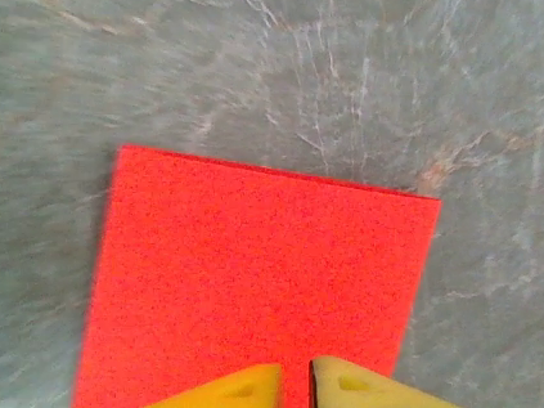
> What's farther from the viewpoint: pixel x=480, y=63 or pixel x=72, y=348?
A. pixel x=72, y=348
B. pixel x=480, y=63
B
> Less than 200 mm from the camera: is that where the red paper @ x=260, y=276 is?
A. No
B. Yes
B
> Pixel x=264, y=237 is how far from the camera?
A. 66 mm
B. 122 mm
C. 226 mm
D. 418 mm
B
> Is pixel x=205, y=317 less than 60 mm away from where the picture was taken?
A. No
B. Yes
A
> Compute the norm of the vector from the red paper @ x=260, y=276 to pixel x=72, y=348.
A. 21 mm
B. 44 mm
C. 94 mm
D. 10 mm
B
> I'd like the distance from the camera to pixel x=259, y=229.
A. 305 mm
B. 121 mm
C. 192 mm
B
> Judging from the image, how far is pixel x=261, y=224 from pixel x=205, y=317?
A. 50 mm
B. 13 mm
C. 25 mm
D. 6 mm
C
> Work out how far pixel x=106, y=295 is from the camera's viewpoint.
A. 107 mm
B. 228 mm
A
